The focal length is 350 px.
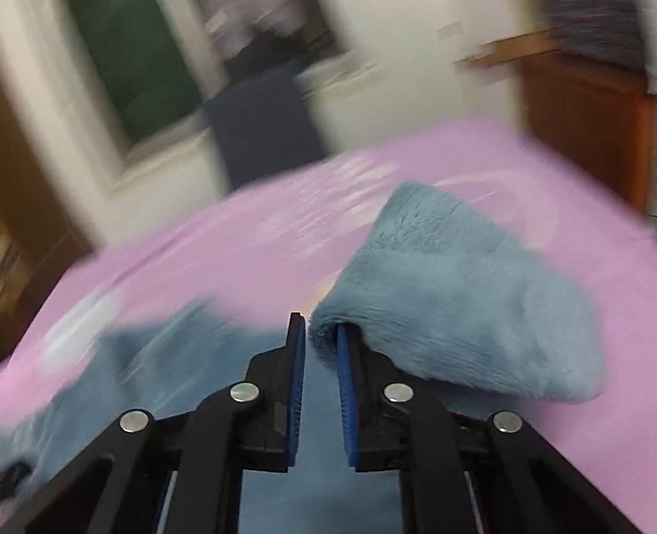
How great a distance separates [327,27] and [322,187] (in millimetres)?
950

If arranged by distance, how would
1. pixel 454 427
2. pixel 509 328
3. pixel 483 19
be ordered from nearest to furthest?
pixel 454 427 < pixel 509 328 < pixel 483 19

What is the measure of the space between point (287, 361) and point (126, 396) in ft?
0.858

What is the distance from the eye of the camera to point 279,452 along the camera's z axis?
0.067m

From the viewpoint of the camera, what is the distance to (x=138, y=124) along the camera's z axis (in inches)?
48.90

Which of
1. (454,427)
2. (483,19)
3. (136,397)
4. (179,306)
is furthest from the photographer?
(483,19)

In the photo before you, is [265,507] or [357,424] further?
[265,507]

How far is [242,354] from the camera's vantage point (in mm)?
269

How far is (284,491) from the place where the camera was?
0.167 metres

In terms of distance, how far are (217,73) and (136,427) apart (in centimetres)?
136.7

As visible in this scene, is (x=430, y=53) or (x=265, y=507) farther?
(x=430, y=53)

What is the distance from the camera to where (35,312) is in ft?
3.087

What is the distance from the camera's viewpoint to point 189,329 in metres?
0.291

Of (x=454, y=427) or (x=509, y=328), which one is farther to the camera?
(x=509, y=328)

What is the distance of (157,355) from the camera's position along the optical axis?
27.6 centimetres

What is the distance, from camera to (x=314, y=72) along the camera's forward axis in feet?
3.870

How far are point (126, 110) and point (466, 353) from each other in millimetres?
1558

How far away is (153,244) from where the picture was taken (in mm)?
541

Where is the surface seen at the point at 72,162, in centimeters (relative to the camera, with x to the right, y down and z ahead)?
(-106.4, -41.1, 114.5)

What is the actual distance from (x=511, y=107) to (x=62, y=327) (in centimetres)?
148.1

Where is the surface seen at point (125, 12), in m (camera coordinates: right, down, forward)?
(-0.797, -0.974, 0.945)

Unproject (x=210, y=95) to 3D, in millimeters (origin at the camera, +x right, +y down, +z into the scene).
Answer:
(-445, -640, 1174)
